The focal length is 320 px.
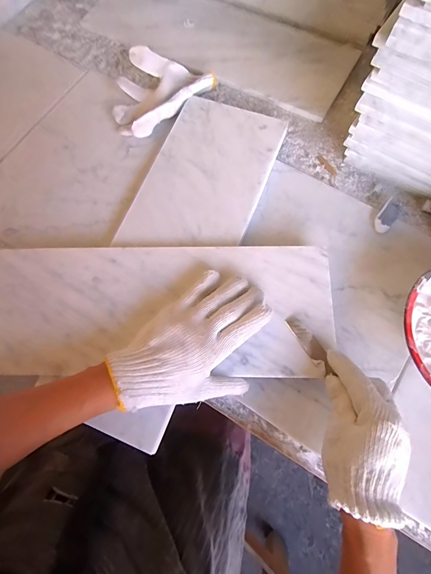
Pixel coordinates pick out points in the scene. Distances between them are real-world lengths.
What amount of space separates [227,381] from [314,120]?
1.325ft

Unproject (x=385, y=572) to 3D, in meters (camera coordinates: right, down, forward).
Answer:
(0.130, 0.218, 0.241)

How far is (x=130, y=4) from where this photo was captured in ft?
1.81

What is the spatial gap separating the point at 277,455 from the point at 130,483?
79.9cm

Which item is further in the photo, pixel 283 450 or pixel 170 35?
pixel 170 35

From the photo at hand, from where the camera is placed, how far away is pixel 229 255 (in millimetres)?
375

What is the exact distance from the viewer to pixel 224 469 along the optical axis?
1.691ft

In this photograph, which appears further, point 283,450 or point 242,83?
point 242,83

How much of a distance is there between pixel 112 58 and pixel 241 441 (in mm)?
720

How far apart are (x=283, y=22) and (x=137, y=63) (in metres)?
0.27

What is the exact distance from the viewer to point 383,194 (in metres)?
0.44

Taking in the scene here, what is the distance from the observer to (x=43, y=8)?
568 millimetres

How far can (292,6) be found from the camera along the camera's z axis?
516 millimetres

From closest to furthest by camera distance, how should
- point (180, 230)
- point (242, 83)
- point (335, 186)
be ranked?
point (180, 230), point (335, 186), point (242, 83)

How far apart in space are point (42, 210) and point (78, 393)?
28.0cm

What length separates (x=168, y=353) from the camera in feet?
1.00

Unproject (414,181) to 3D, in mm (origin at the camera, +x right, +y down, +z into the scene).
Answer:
(253, -134, 401)

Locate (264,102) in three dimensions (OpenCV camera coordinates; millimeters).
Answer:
(76, -287, 491)

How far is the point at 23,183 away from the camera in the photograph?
45.6 centimetres

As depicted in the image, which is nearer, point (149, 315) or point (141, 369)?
point (141, 369)

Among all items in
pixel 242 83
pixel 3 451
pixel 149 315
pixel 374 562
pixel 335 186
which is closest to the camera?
pixel 374 562

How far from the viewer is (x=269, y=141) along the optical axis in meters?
0.43

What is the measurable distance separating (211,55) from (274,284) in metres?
0.41
